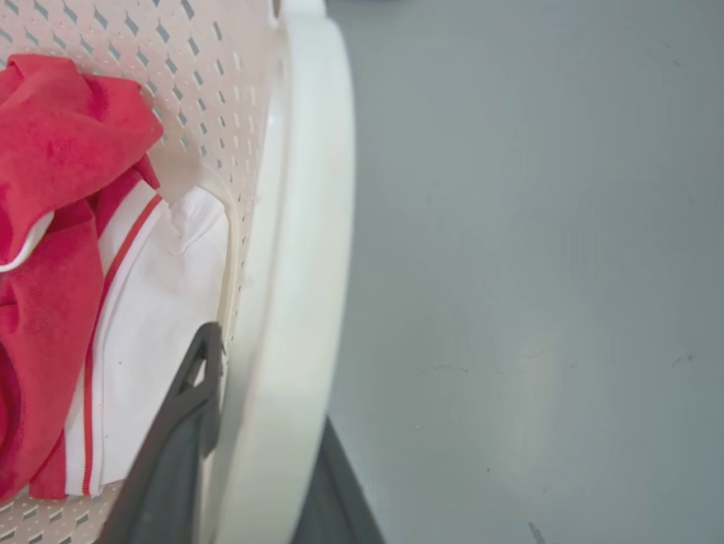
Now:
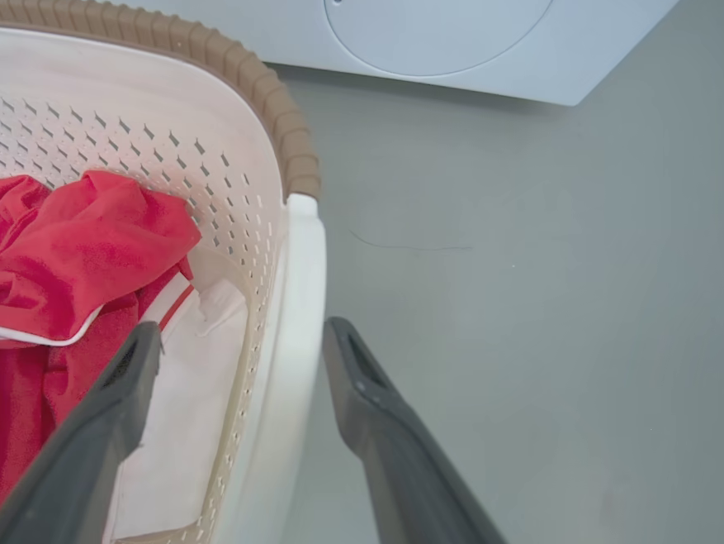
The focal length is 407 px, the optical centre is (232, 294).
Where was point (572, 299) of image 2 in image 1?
[631, 189]
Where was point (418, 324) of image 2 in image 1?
[442, 231]
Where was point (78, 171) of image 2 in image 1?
[2, 59]
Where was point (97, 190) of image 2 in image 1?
[23, 75]
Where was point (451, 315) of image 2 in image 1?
[482, 217]
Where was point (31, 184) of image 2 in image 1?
out of view
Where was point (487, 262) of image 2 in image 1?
[528, 149]
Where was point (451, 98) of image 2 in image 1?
out of view
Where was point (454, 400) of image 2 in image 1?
[485, 318]
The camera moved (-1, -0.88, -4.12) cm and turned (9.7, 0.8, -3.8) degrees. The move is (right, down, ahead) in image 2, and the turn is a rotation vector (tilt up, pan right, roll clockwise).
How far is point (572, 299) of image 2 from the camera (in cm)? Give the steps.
Same point in image 1: (631, 189)
Lens distortion: too large to triangulate
Estimated depth: about 24.8 cm
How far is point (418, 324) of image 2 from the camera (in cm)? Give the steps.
Same point in image 1: (442, 231)
Lens distortion: small
Corrected for the turn = (442, 231) rotated by (-9.7, -0.8, 3.8) degrees = (434, 314)
Disparity in x = 434 - 418 = 16 px
Pixels from centre = 434 - 232 = 202 px
Depth = (focal length * move right - pixels from centre * move ahead) / disparity = (407 * (-1) - 202 * (-4.12)) / 16 = (-407 - (-832.24)) / 16 = 425.24 / 16 = 26.6 cm
